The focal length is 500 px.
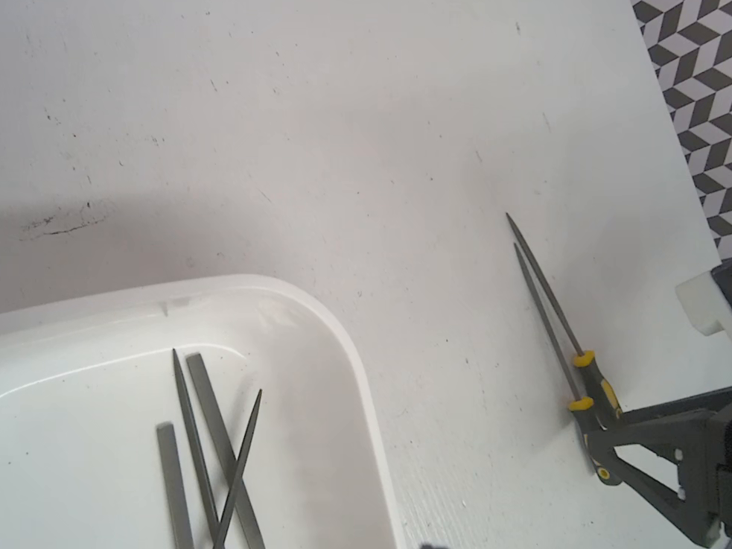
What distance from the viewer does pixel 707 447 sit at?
0.294m

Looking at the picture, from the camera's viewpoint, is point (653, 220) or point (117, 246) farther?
point (653, 220)

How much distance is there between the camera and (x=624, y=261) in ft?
1.685

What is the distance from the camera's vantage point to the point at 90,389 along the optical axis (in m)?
0.207

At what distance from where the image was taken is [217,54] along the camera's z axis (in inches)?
11.05

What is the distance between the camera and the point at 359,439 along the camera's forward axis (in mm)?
234

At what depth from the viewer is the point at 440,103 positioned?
1.287ft

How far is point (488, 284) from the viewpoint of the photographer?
384 mm

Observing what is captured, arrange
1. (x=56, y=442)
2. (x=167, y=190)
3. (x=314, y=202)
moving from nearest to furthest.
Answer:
(x=56, y=442) → (x=167, y=190) → (x=314, y=202)

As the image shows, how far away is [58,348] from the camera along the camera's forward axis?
0.649 feet

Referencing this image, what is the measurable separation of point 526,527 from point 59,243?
336 millimetres

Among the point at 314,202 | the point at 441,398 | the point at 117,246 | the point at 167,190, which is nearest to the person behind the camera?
the point at 117,246

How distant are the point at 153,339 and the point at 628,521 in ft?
1.305

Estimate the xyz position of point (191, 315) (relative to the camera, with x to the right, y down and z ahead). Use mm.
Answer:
(-85, 19, 231)

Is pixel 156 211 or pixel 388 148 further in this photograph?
pixel 388 148

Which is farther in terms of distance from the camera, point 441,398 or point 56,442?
point 441,398

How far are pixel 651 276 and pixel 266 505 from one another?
452 mm

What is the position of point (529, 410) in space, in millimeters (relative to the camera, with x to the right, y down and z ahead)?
(114, 91, 387)

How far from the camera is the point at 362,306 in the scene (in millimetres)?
311

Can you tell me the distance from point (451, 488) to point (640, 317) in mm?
280

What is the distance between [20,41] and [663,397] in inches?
21.94

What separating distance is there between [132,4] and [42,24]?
51 mm

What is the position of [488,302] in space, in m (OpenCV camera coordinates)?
(0.085, 0.019, 0.381)
